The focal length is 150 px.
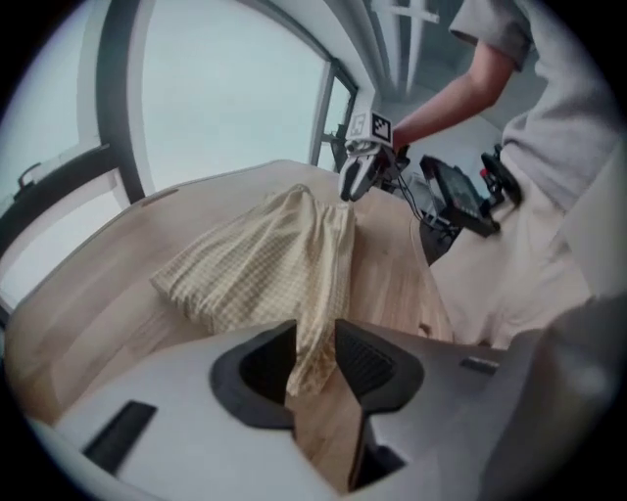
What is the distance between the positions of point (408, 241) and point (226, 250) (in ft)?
1.345

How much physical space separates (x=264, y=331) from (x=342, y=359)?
0.059 meters

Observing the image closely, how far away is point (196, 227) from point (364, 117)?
39.5 cm

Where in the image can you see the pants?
(256, 270)

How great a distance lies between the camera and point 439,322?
0.189m

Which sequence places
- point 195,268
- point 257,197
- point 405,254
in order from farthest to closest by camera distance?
point 257,197
point 405,254
point 195,268

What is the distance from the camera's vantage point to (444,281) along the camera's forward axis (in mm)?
236

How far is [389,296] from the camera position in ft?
0.701

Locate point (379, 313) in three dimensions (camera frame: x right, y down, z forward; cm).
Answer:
(9.3, 9.4, 18.9)

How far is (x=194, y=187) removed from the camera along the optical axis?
1.167 feet

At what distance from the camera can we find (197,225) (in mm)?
240

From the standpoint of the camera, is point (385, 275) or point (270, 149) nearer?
point (385, 275)

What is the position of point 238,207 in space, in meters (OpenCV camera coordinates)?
(-0.174, -0.092, 0.309)

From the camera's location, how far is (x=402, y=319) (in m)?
0.187

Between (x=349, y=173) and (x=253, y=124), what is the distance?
936 mm

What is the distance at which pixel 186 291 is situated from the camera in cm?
13.3

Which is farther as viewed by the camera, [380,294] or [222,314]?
[380,294]

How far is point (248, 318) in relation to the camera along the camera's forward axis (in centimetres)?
14.1

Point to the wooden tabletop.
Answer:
[107, 293]
